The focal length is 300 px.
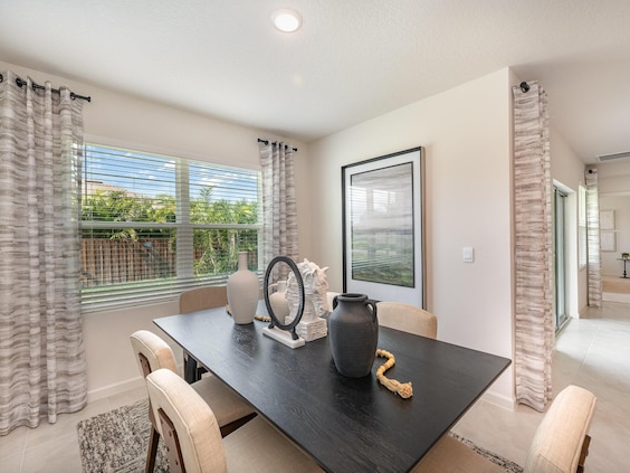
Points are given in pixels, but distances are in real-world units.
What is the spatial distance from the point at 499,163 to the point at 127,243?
120 inches

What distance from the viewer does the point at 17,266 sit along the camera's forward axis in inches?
82.6

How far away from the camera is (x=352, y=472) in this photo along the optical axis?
68 cm

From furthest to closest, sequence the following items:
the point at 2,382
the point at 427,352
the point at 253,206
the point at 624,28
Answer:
1. the point at 253,206
2. the point at 2,382
3. the point at 624,28
4. the point at 427,352

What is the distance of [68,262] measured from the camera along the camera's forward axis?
7.44ft

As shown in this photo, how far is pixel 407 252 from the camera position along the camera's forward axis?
8.80 feet

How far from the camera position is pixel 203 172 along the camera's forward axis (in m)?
3.00

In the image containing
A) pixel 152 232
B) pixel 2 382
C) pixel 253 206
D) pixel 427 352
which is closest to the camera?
pixel 427 352

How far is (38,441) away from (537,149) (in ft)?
12.6

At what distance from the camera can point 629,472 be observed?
59.7 inches

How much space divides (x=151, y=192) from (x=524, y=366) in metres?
3.32

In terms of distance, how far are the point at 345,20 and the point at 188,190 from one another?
2.01 metres

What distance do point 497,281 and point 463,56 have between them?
160 cm

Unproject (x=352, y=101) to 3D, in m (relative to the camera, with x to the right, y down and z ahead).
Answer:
(0.34, -1.20, 2.62)

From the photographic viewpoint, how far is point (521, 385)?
6.97 ft

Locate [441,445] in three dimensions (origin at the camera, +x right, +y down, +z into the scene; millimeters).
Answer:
(463, 758, 1059)

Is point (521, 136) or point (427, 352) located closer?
point (427, 352)

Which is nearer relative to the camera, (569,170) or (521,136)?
(521,136)

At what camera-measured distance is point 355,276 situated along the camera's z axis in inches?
127

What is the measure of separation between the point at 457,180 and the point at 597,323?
3.59m

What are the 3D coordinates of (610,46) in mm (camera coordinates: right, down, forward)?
(1875, -1204, 1793)

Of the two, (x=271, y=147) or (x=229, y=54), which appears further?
(x=271, y=147)

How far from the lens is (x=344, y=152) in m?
3.35
